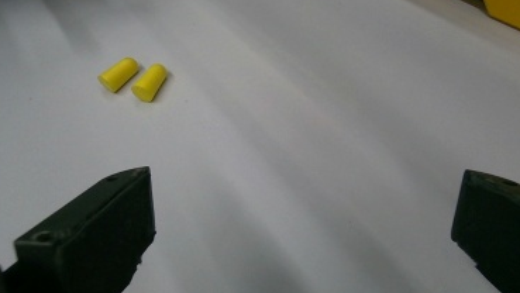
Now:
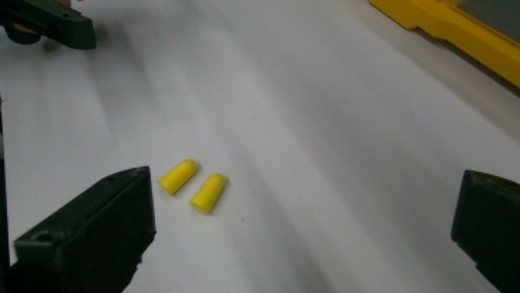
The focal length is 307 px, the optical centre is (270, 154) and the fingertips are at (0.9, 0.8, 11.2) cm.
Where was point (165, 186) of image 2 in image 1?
[107, 80]
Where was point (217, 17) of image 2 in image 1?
out of view
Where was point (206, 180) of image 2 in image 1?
[147, 69]
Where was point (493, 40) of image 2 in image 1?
out of view
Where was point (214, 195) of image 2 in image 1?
[156, 81]
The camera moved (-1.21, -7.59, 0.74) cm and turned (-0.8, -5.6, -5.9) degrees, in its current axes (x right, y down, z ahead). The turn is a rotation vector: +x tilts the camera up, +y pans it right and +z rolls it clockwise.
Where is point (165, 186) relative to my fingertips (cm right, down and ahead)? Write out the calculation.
In image 1: (107, 80)
Lens distortion: small
With the camera's turn undone = (107, 80) rotated by (0.8, 5.6, 5.9) degrees = (151, 65)
Shift in y = 65 − 186 = -121 px
Pixels from centre = 65 − 154 = -89 px
Depth = (focal length × move down − pixels from centre × move ahead) / shift = (307 × (-7.59) − (-89) × 0.74) / (-121) = (-2330.13 − (-65.86)) / (-121) = -2264.27 / (-121) = 18.7 cm
Right of the camera = (x − centre x) × depth / focal length = (165 − 270) × 18.7 / 307 = -6.4 cm
Down from the camera = (y − centre y) × depth / focal length = (186 − 154) × 18.7 / 307 = 1.9 cm
From the fingertips = (right, down, depth) − fingertips = (-6.4, 1.9, 18.7) − (0.9, 0.8, 11.2) = (-7.3, 1.1, 7.5) cm
Between the fingers? no
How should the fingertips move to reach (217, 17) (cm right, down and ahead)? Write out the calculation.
In image 1: out of view, so can't triangulate
Estimated depth ≈ 28.3 cm
Right of the camera = (x − centre x) × depth / focal length = (217 − 270) × 28.3 / 307 = -4.9 cm
Down from the camera = (y − centre y) × depth / focal length = (17 − 154) × 28.3 / 307 = -12.6 cm
From the fingertips = (right, down, depth) − fingertips = (-4.9, -12.6, 28.3) − (0.9, 0.8, 11.2) = (-5.8, -13.4, 17.1) cm
Between the fingers? no
